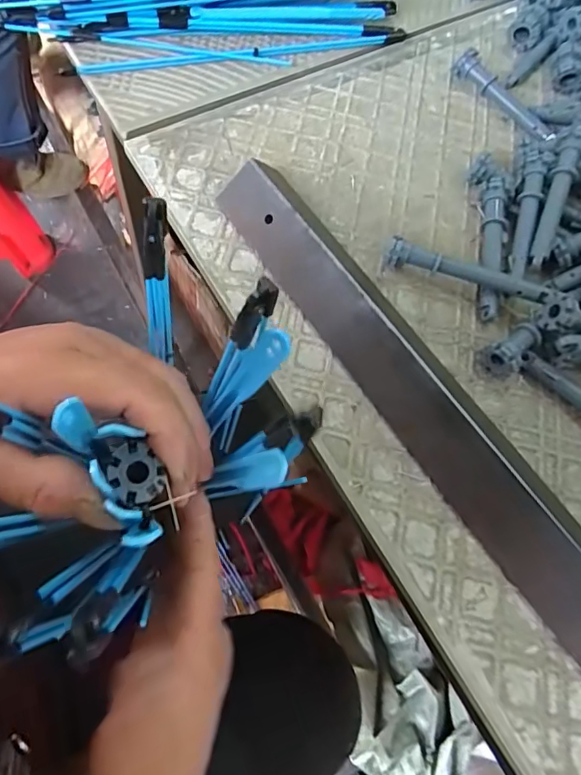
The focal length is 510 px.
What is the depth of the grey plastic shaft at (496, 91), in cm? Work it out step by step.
Endpoints: (462, 54), (546, 140)
Real size ≈ 8.8 cm
Apparent size = √((546 - 462)² + (140 - 54)²) = 120 px
Depth = focal length × real size / apparent size = 510 × 8.8 / 120 = 37.4 cm
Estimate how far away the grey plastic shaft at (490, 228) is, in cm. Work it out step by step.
Endpoints: (486, 154), (496, 317)
Real size ≈ 10.2 cm
Apparent size = √((496 - 486)² + (317 - 154)²) = 163 px
Depth = focal length × real size / apparent size = 510 × 10.2 / 163 = 31.9 cm
